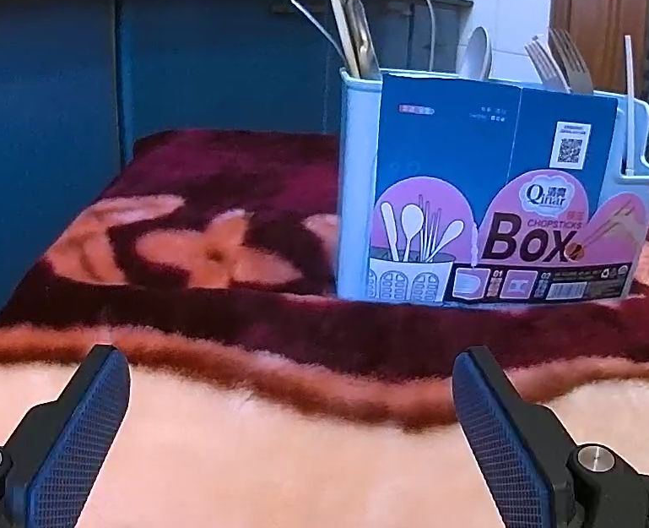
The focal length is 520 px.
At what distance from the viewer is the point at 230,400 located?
19.9cm

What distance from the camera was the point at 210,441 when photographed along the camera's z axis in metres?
0.180

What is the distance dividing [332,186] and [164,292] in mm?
195

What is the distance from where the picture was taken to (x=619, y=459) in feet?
0.248

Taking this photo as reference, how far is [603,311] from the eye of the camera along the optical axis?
26.5 cm

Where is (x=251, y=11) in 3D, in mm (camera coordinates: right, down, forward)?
(-110, -384, 724)

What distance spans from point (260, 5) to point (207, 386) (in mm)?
701

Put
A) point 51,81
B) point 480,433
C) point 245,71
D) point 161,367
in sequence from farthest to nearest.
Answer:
point 245,71 > point 51,81 > point 161,367 > point 480,433

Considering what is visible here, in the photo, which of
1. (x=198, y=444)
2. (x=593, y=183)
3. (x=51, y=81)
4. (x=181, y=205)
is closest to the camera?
(x=198, y=444)

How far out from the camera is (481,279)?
264mm

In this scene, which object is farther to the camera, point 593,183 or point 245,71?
point 245,71

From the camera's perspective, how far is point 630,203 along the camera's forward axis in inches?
9.90

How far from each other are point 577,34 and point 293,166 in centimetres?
125.7

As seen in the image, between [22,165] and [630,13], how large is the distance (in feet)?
4.923

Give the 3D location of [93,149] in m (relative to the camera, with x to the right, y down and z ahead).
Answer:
(-0.281, -0.135, 0.580)

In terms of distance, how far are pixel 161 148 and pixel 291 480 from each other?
40.0cm

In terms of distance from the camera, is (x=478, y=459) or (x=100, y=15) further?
(x=100, y=15)

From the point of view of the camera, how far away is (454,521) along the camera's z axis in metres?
0.154

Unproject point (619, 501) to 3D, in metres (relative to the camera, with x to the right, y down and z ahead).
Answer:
(0.046, 0.038, 0.066)

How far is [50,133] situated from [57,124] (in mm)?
14

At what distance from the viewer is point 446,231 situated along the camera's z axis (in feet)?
0.820

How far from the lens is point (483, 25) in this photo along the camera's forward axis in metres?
1.445
